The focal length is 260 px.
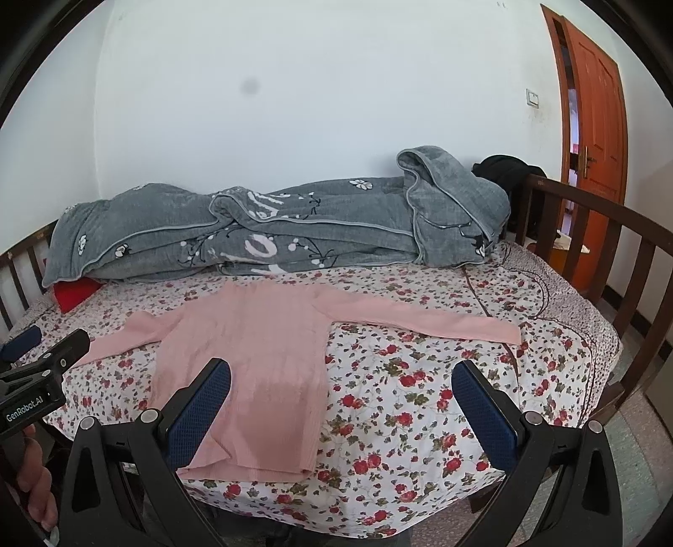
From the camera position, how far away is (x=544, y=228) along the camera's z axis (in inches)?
23.44

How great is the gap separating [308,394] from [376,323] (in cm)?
19.8

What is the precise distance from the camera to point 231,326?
0.51 metres

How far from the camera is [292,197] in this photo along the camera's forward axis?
2.775 ft

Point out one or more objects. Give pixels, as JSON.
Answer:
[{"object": "orange door", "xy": [589, 143]}]

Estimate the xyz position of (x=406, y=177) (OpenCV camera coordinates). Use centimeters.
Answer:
(21.2, -35.7, 78.2)

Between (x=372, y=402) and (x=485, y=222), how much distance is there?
60.9cm

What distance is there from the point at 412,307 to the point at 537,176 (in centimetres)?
59.3

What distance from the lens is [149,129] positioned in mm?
771

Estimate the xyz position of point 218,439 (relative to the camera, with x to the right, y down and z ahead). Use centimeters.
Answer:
(-17.4, 21.6, 29.1)

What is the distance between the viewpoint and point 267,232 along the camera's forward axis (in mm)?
728

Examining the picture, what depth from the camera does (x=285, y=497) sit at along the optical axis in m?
0.24

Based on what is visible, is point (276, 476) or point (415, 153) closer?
point (276, 476)

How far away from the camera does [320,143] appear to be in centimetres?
90.1

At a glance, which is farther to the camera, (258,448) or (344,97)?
(344,97)

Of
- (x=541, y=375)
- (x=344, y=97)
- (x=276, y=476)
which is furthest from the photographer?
(x=344, y=97)

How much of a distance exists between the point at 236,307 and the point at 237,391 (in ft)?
0.88

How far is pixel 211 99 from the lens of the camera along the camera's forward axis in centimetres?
76.5
